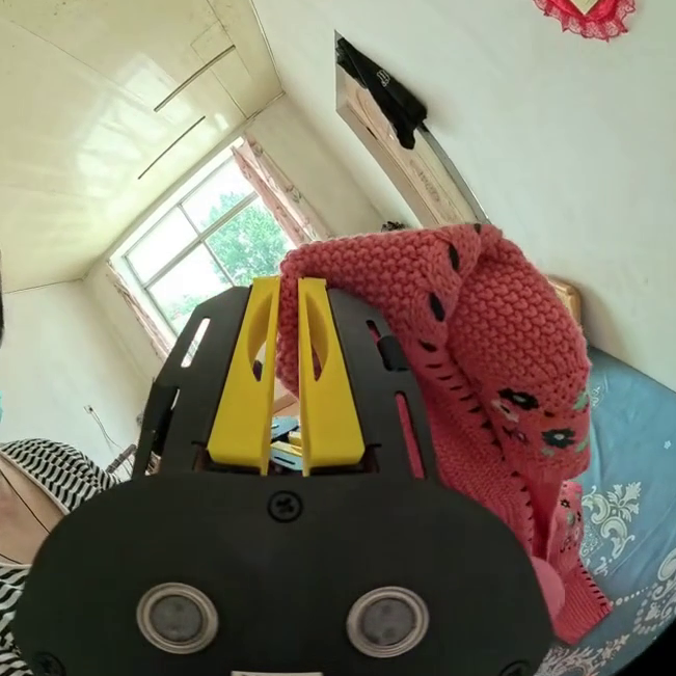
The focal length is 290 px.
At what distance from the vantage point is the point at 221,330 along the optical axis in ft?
0.278

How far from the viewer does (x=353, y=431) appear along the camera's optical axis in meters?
0.071

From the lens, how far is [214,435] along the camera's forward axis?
6.4 centimetres

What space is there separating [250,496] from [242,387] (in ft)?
0.100

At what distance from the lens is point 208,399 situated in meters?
0.069

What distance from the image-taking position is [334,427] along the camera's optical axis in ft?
0.232

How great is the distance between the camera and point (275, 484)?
0.175ft

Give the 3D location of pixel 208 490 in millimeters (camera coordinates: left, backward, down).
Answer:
(23, -49, 31)

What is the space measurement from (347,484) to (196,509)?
1.15 inches

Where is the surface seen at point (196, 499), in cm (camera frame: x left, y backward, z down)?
(2.5, -4.8, 3.2)

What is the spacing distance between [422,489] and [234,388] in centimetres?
5.1

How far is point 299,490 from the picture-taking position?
2.10 inches

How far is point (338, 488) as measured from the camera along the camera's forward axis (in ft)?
0.180

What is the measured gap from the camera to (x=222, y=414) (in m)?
0.068

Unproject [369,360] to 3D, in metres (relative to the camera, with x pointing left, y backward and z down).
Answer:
(-0.009, -0.086, 0.007)
